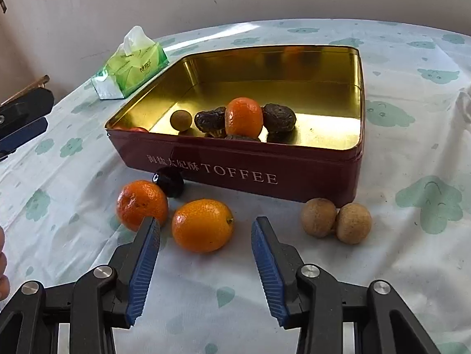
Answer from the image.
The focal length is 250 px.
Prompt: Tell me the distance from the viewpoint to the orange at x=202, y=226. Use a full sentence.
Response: The distance between the camera and the orange at x=202, y=226 comes out to 15.2 cm.

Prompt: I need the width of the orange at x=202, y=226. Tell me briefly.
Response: In reality, the orange at x=202, y=226 is 4.0 cm wide.

